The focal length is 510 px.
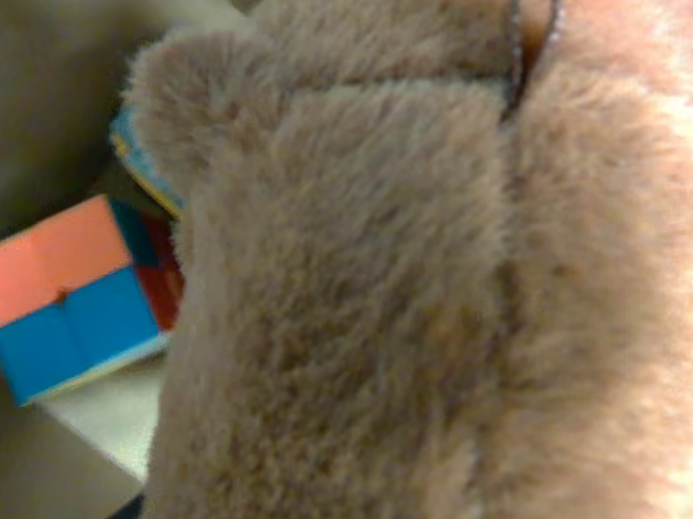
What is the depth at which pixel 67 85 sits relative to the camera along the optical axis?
0.516ft

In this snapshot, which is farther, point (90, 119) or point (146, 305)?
point (90, 119)

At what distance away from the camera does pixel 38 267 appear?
0.154 m

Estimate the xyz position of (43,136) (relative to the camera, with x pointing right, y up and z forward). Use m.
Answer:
(-0.096, 0.039, 0.165)

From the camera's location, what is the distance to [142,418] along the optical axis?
20.9 cm

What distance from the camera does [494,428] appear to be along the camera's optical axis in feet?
0.184

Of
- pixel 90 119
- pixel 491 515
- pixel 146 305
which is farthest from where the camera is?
pixel 90 119

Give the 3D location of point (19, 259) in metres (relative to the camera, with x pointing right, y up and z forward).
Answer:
(-0.096, 0.000, 0.154)

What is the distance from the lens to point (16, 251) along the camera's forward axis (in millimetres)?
154

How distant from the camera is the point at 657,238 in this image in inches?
2.24

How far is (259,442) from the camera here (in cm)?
5.9

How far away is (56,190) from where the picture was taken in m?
0.190

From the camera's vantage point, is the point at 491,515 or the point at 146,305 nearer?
the point at 491,515

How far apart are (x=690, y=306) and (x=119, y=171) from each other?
0.204m

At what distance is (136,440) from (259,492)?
6.91 inches

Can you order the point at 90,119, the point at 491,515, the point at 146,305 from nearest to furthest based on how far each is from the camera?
the point at 491,515
the point at 146,305
the point at 90,119

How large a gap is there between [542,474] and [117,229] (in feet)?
0.458

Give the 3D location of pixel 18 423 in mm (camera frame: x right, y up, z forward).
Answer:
(-120, -60, 190)

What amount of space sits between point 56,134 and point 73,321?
0.205 feet

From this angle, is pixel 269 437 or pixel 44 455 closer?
pixel 269 437

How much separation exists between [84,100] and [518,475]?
17.2 cm

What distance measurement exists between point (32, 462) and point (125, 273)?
3.24 inches

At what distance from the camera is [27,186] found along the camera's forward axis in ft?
0.574
